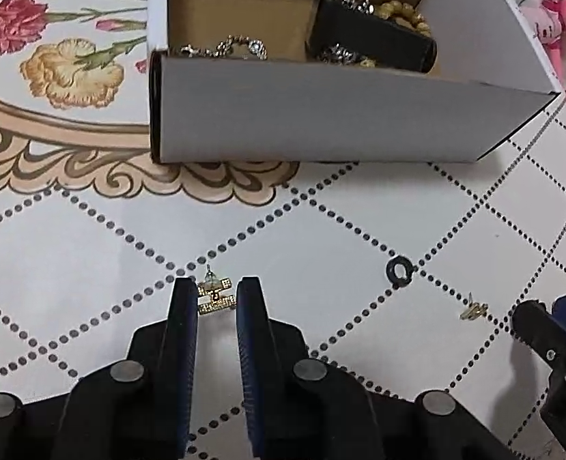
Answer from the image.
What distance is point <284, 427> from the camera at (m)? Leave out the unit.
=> 0.072
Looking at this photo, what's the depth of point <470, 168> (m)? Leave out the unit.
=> 0.221
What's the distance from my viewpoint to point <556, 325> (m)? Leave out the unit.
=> 0.165
